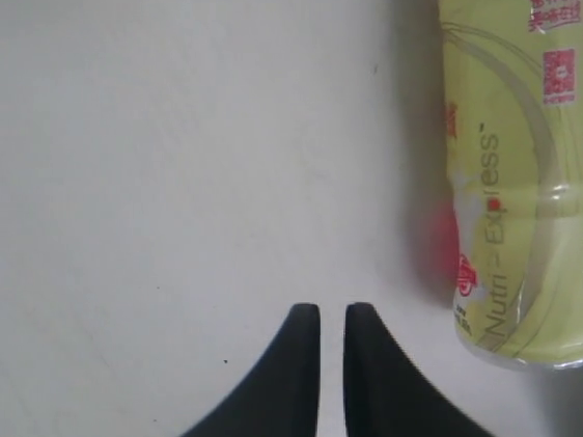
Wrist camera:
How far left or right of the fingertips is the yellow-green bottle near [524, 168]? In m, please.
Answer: right by 0.073
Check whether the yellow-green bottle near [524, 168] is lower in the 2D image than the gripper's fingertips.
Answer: no
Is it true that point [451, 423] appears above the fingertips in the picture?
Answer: no
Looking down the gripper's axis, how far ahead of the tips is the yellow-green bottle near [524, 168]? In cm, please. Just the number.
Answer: 8.5
